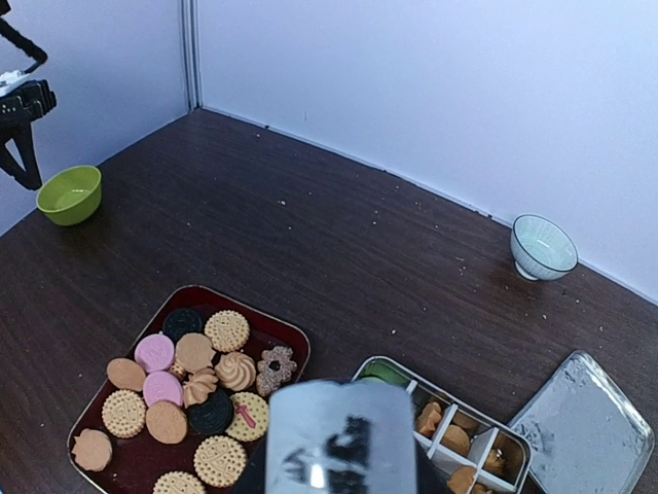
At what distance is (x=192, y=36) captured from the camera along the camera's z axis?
24.86 inches

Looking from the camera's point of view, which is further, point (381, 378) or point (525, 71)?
point (525, 71)

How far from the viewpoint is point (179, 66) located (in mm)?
665

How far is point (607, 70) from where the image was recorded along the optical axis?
1.123 ft

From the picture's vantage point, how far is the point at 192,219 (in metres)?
0.468

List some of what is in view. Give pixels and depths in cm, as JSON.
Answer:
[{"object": "shiny metal tong blade", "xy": [344, 437], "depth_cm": 6.7}, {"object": "metal lid", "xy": [586, 432], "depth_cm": 29.6}]

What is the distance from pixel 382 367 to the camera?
305 mm

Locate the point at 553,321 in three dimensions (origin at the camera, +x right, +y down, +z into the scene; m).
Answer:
(0.305, 0.107, 0.411)

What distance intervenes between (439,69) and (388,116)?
0.414ft

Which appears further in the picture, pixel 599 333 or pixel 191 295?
pixel 599 333

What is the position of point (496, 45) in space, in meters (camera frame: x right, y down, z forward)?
(0.234, -0.287, 0.411)

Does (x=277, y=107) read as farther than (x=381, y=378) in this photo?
Yes

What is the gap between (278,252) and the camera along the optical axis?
0.445 metres

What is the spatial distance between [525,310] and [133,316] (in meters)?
0.497

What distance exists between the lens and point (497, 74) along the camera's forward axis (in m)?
0.436

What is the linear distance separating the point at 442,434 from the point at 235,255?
31.6cm

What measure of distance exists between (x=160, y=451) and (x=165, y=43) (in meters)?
0.734

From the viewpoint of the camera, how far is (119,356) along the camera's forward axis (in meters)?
0.312
